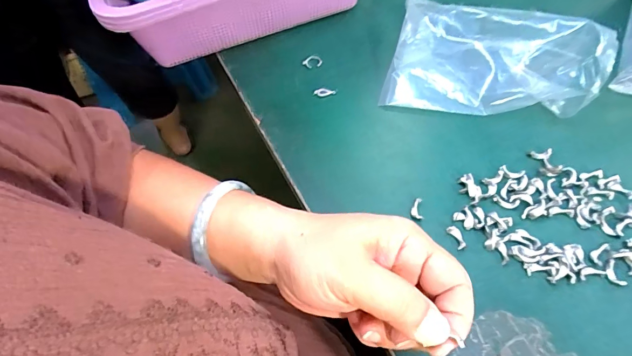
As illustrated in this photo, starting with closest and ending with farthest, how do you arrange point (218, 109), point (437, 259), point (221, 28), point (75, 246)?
1. point (75, 246)
2. point (437, 259)
3. point (221, 28)
4. point (218, 109)

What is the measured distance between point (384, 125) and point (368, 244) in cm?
18.9

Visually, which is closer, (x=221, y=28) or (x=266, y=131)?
(x=266, y=131)

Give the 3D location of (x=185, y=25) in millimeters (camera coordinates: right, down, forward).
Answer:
(-127, -149, 363)

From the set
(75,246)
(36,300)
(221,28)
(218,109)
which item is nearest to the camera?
(36,300)

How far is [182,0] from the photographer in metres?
0.339

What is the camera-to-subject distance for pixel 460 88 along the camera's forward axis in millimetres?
363

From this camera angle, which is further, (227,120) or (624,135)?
(227,120)

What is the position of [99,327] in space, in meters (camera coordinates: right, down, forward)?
(-0.082, 0.056, 0.141)

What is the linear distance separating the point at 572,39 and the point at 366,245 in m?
0.293

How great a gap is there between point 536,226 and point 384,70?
20.8 centimetres

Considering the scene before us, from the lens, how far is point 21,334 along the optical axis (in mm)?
124

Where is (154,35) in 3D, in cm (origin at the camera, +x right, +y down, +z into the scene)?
(-15.6, -13.8, 36.0)

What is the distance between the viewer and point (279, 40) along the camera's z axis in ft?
1.445

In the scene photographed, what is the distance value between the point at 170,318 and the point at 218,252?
0.246 ft

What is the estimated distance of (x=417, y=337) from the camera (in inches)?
6.86

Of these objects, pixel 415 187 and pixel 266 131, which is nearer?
pixel 415 187

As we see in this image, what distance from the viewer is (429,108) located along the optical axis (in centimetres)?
36.2

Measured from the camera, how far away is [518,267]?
0.893 feet

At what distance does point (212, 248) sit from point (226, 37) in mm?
267

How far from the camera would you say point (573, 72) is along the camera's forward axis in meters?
0.317

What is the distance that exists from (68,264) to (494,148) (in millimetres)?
320

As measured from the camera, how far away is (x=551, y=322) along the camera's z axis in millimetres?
251
